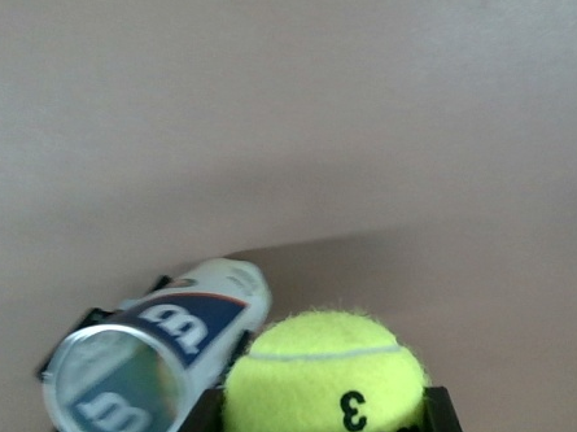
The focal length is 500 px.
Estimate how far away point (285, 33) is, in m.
0.412
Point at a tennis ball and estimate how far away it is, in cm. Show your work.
Position in the image: (324, 404)
Opposite edges: (223, 422), (422, 422)
Size in pixels = 422 − 223 = 199 px
True size ≈ 5.5 cm
Distance from the camera = focal length × true size / size in pixels = 500 × 5.5 / 199 = 13.8 cm
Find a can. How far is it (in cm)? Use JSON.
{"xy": [126, 378], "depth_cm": 30.1}
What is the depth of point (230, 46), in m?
0.415
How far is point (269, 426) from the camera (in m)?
0.127
